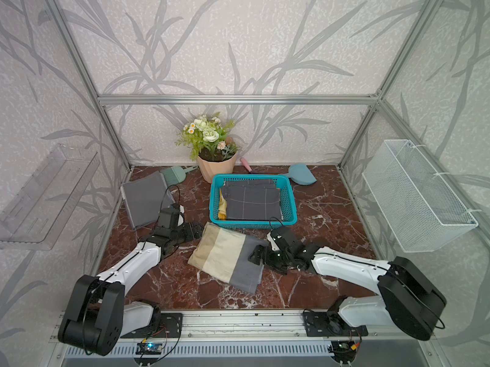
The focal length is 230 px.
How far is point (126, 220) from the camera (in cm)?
102.0
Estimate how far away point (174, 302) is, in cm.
80.4
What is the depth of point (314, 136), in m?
1.150
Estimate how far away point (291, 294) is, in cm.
81.8
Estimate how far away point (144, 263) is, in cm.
55.1
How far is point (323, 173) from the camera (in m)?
1.203
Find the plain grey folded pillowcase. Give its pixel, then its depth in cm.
(150, 191), 110.3 cm
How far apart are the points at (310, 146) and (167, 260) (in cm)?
89.9
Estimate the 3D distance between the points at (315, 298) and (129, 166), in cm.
109.0
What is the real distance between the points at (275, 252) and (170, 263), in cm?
41.0
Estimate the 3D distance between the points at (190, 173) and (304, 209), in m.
0.603
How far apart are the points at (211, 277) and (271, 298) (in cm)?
22.8
